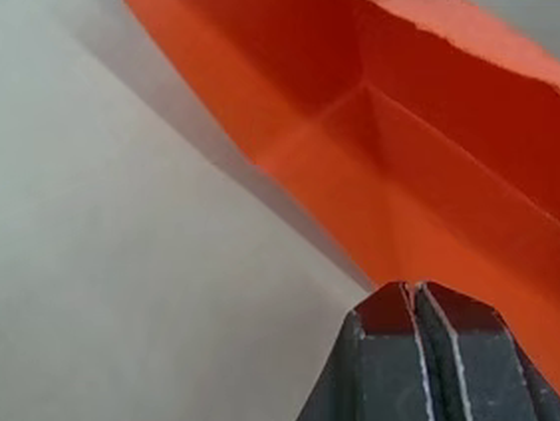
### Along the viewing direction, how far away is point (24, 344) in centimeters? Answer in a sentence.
The camera is 10.2 centimetres from point (24, 344).

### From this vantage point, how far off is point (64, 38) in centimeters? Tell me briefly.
Maybe 13.1 centimetres.

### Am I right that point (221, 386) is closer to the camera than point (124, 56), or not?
yes

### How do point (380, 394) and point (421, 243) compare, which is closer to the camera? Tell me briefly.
Going with point (380, 394).

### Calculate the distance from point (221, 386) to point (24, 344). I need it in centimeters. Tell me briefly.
Roughly 2.6 centimetres.

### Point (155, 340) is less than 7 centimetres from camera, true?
no

